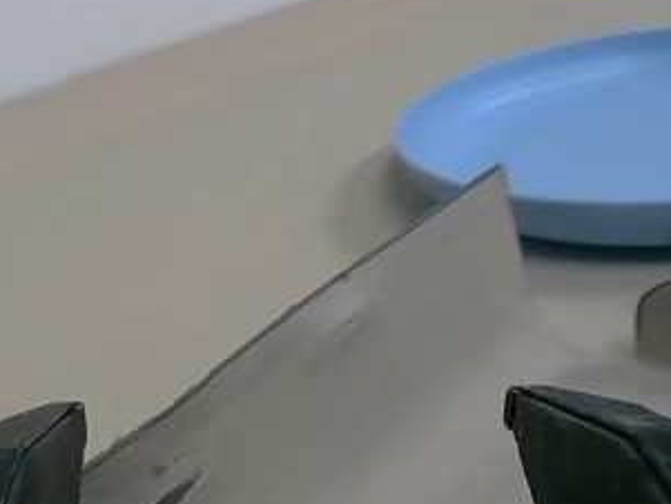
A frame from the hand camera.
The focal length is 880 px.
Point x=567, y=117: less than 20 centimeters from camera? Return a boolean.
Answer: false
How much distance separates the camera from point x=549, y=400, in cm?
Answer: roughly 9.8 centimeters
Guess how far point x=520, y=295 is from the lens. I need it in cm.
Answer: roughly 25.0 centimeters
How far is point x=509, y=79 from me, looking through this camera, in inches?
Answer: roughly 17.2 inches
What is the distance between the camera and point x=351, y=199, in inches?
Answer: roughly 14.3 inches
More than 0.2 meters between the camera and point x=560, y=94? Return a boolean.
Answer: true
